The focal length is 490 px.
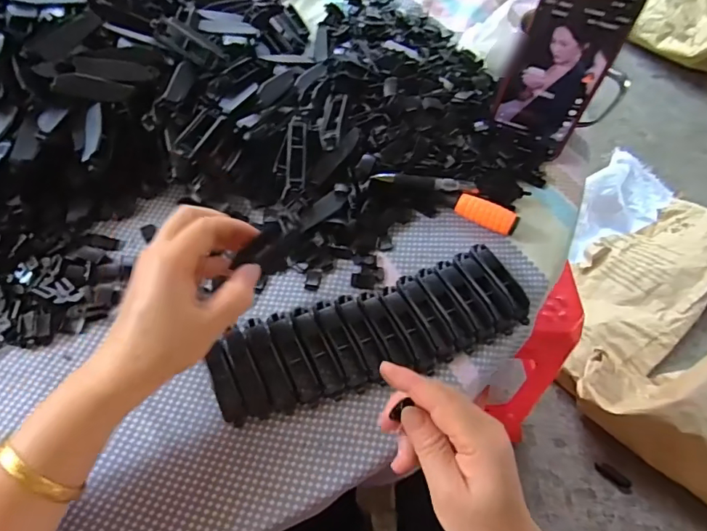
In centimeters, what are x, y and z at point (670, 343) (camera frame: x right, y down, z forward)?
(78.6, 19.7, 128.1)

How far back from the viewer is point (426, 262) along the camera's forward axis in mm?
431

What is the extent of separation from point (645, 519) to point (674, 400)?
0.891 ft

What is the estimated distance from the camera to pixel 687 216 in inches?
59.59

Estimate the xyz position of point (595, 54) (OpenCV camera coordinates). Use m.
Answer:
(0.207, -0.182, 0.443)

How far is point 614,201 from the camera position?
5.029 feet

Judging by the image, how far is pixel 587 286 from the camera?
4.833 ft

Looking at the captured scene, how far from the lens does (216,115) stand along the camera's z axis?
441mm

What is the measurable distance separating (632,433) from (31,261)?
1238 mm

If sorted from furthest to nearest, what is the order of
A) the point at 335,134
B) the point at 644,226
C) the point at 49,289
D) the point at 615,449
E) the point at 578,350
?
the point at 644,226, the point at 578,350, the point at 615,449, the point at 335,134, the point at 49,289

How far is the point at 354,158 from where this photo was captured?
0.45 meters

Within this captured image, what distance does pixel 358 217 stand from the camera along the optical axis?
432mm

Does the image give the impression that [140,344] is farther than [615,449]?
No

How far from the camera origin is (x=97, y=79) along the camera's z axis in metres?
0.41

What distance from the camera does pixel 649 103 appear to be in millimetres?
1915

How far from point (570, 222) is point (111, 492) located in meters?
0.44

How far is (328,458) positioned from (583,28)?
41.2 centimetres

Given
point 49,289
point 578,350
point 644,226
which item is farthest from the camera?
point 644,226

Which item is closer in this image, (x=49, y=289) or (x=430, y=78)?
(x=49, y=289)

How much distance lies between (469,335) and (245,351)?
175 millimetres

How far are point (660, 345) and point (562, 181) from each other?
1.00 metres

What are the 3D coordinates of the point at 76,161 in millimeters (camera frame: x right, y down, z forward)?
(-239, -90, 403)

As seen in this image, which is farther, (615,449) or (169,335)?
(615,449)
